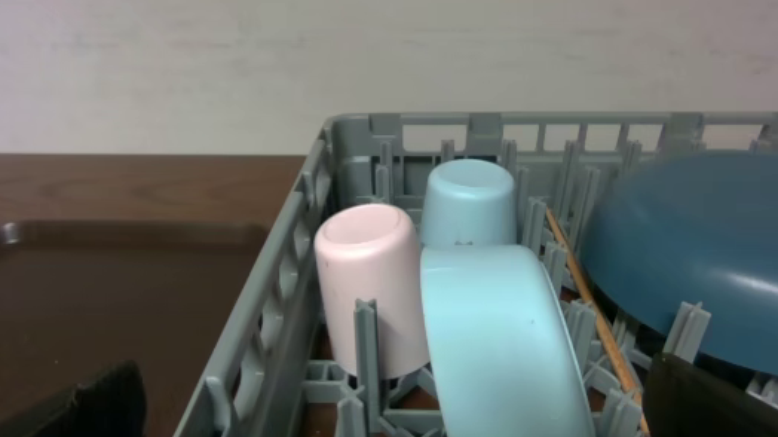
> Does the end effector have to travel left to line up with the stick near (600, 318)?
no
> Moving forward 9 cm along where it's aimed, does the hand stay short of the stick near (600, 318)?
yes
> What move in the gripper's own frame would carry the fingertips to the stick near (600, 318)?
11.9 cm right, then 10.1 cm down, then 16.5 cm forward
